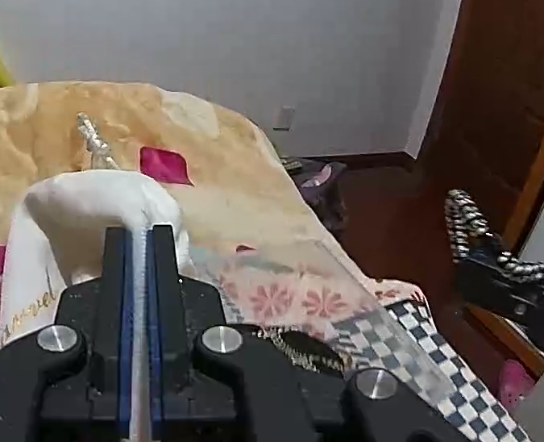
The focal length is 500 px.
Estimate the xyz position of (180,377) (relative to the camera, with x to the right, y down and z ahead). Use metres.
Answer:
(-0.014, 0.027, 0.081)

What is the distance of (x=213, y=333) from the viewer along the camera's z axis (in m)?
0.087

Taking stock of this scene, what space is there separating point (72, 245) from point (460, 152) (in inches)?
94.63

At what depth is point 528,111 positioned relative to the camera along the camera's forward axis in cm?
193.9

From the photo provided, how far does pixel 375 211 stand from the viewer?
7.025 ft

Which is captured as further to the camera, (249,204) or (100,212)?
(249,204)

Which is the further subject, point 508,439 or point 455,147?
point 455,147

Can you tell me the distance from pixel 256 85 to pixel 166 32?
446 millimetres

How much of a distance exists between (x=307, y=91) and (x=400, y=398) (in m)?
2.019

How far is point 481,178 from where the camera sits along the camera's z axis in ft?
7.243

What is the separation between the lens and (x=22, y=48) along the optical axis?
131.2cm

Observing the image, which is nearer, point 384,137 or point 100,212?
point 100,212

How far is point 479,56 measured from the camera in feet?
6.957

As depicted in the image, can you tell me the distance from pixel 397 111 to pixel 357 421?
97.50 inches

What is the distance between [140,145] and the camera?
784mm

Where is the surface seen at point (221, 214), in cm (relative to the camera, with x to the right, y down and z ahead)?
(-7.4, -1.0, 72.4)

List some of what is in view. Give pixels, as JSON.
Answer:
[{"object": "bed", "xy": [441, 352]}]

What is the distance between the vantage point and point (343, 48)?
1995 millimetres
